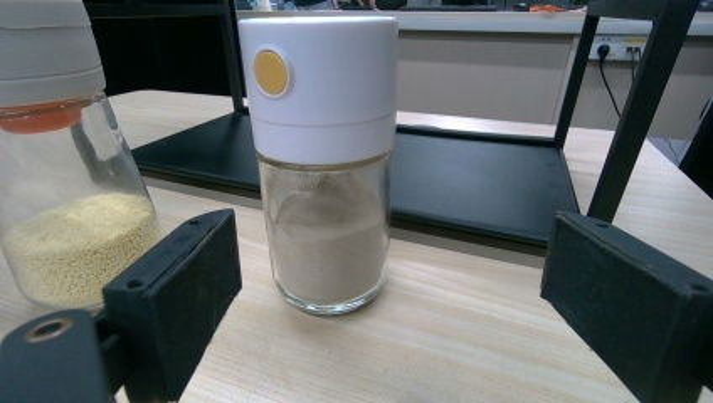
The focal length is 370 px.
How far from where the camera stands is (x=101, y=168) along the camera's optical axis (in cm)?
15.9

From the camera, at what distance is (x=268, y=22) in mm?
110

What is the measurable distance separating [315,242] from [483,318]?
93mm

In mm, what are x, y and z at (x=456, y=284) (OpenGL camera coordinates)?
(55, -45, -200)

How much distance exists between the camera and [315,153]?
0.423 feet

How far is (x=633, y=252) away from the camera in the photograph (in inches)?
2.91

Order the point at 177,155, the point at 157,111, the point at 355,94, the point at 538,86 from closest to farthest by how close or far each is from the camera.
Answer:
the point at 355,94 → the point at 177,155 → the point at 157,111 → the point at 538,86

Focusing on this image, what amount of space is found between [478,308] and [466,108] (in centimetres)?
147.9

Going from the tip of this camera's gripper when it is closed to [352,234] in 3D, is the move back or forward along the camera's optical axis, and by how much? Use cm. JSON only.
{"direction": "forward", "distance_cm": 4.1}

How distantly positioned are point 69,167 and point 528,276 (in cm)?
23.1

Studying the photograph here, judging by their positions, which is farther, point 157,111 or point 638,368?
point 157,111

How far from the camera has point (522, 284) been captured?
7.89 inches

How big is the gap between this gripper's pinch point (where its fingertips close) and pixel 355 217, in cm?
3.8

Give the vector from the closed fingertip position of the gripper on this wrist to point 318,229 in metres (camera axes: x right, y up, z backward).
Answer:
(-0.024, -0.002, -0.036)

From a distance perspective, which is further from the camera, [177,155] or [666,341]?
[177,155]

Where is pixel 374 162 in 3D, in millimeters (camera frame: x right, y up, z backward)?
(7, 16, -139)

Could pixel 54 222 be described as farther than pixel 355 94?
Yes

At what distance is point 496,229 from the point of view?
220 mm

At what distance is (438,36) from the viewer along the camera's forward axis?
1.445 meters

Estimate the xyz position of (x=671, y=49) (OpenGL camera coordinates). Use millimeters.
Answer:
(134, 65, -154)

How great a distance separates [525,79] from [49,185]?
5.101 ft

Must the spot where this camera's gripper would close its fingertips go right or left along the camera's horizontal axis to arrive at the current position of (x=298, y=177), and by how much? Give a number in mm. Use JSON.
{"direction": "left", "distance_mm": 30}

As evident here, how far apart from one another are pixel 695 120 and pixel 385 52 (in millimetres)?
1650

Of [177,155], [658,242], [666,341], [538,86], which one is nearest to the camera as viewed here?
[666,341]

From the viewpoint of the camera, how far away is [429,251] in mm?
226

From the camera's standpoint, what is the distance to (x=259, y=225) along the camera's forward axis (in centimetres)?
25.0

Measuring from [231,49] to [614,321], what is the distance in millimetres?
444
